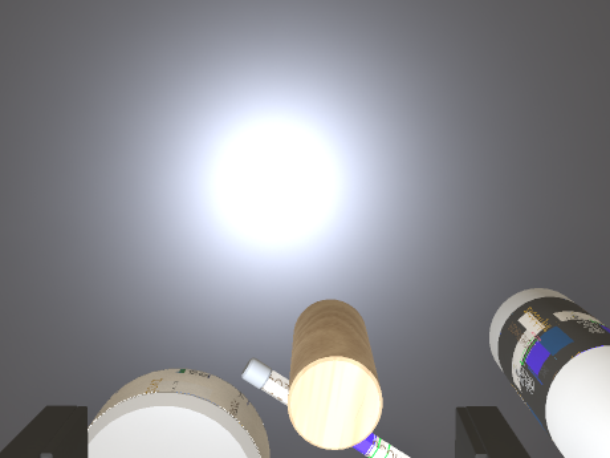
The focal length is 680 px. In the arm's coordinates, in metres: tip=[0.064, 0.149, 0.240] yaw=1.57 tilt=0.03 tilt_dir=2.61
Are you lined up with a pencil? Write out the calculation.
Pencil: pixel (279, 390)
Going straight down, the gripper lands at: (295, 251)
Offset right in the image ≈ -0.007 m
Offset up in the image ≈ -0.063 m
Image right, in the arm's axes = (cos(yaw), sin(yaw)) = (cos(1.57), sin(1.57)) = (0.001, 1.000)
Image up, in the arm's axes = (-sin(yaw), cos(yaw)) = (-1.000, 0.001)
Move = offset right × image right + offset up × image up = -0.007 × (0.001, 1.000) + (-0.063) × (-1.000, 0.001) = (0.063, -0.007) m
Goal = tip + move = (0.064, 0.149) + (0.063, -0.007) = (0.127, 0.142) m
Distance to move = √(0.063² + (-0.007)²) = 0.063 m
Lined up (within 0.02 m)? 0.063 ≥ 0.02, so no
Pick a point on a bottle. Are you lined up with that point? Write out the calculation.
Bottle: pixel (592, 384)
Going straight down, the gripper lands at: (295, 251)
Offset right in the image ≈ 0.101 m
Offset up in the image ≈ -0.025 m
Image right, in the arm's axes = (cos(yaw), sin(yaw)) = (cos(1.57), sin(1.57)) = (0.001, 1.000)
Image up, in the arm's axes = (-sin(yaw), cos(yaw)) = (-1.000, 0.001)
Move = offset right × image right + offset up × image up = 0.101 × (0.001, 1.000) + (-0.025) × (-1.000, 0.001) = (0.025, 0.101) m
Goal = tip + move = (0.064, 0.149) + (0.025, 0.101) = (0.089, 0.250) m
Distance to move = √(0.025² + 0.101²) = 0.104 m
Lined up (within 0.02 m)? 0.104 ≥ 0.02, so no
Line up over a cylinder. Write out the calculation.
Cylinder: pixel (333, 377)
Going straight down, the gripper lands at: (295, 251)
Offset right in the image ≈ 0.015 m
Offset up in the image ≈ -0.030 m
Image right, in the arm's axes = (cos(yaw), sin(yaw)) = (cos(1.57), sin(1.57)) = (0.001, 1.000)
Image up, in the arm's axes = (-sin(yaw), cos(yaw)) = (-1.000, 0.001)
Move = offset right × image right + offset up × image up = 0.015 × (0.001, 1.000) + (-0.030) × (-1.000, 0.001) = (0.030, 0.015) m
Goal = tip + move = (0.064, 0.149) + (0.030, 0.015) = (0.094, 0.164) m
Distance to move = √(0.030² + 0.015²) = 0.034 m
Lined up to begin with (within 0.02 m)? 0.034 ≥ 0.02, so no
